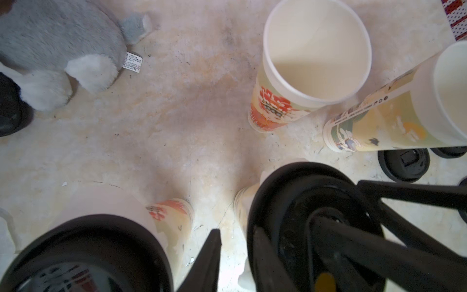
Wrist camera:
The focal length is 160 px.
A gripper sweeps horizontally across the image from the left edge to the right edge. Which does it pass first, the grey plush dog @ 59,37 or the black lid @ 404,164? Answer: The grey plush dog
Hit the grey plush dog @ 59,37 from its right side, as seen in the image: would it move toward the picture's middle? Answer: No
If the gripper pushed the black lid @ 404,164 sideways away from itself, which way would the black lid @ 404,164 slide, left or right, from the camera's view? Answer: Right
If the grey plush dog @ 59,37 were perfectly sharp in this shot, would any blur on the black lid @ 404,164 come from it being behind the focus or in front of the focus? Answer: Behind the focus
